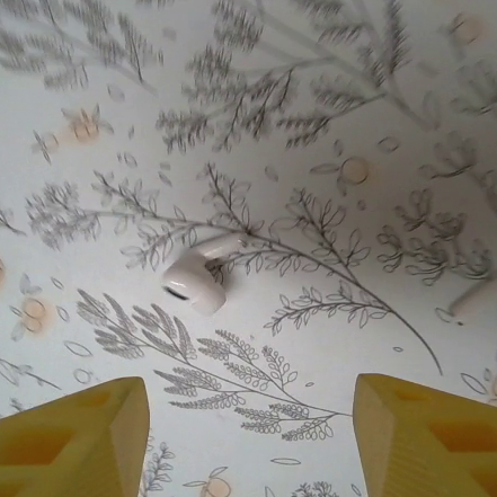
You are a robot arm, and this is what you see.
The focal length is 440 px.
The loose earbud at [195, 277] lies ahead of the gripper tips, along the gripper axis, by 6.3 cm.
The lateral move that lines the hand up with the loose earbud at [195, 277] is 1.8 cm left.
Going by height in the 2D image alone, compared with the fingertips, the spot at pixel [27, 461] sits lower.
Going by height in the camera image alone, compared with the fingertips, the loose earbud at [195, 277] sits higher.
